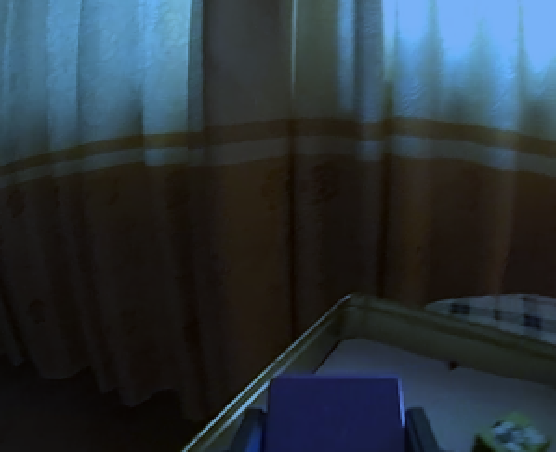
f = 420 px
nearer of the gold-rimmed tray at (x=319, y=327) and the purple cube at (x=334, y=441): The purple cube
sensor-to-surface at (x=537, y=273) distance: 61.0 cm
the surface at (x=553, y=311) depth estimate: 38.1 cm
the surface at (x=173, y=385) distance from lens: 105.0 cm
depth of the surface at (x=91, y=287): 100.1 cm
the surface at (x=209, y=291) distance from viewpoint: 74.8 cm
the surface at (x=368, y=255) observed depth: 70.9 cm
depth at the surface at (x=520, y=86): 55.9 cm
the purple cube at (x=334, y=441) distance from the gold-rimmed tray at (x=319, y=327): 19.8 cm
